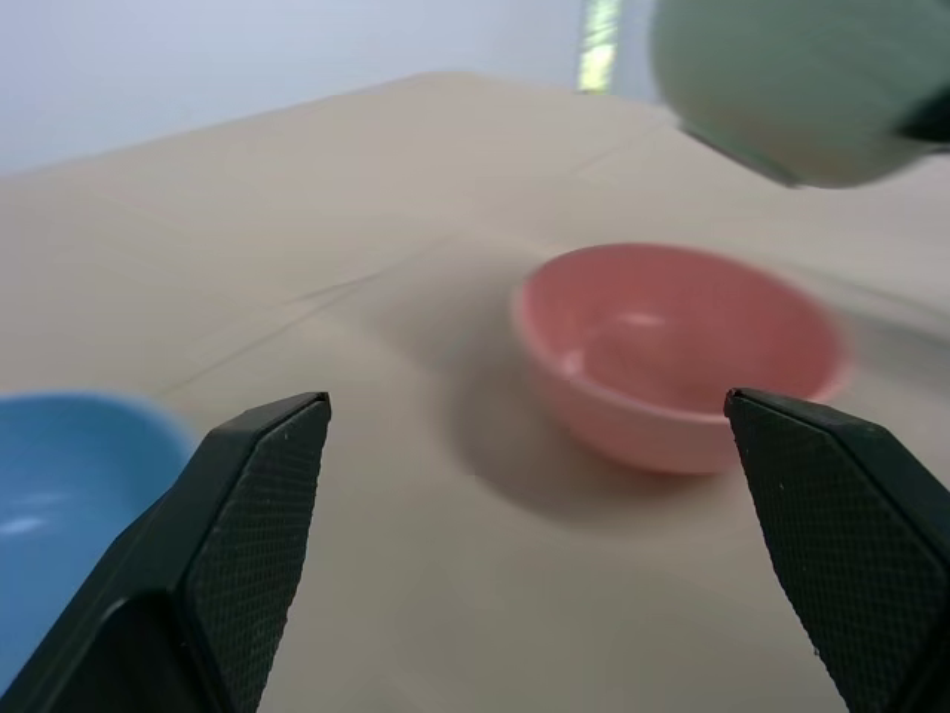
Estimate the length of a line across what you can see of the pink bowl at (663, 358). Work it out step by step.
Real size ≈ 12.1 cm
Edge pixels: (522, 342), (842, 379)
Size in pixels = √((842 - 522)² + (379 - 342)²) = 322 px
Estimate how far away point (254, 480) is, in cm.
7.0
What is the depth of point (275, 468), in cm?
7.7
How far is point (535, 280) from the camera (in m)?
0.277
